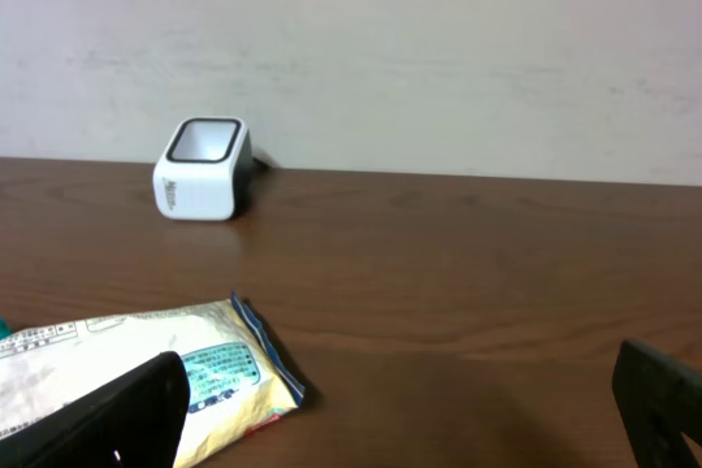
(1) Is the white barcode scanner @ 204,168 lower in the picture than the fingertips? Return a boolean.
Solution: false
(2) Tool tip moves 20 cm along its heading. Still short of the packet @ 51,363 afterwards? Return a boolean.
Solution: false
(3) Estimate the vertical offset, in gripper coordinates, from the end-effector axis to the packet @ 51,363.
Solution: down 10.4 cm
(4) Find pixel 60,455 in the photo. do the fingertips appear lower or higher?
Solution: higher
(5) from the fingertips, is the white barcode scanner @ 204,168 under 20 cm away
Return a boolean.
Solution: false
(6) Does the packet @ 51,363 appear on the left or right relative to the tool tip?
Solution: left
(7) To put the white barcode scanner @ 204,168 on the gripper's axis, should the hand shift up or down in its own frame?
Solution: down
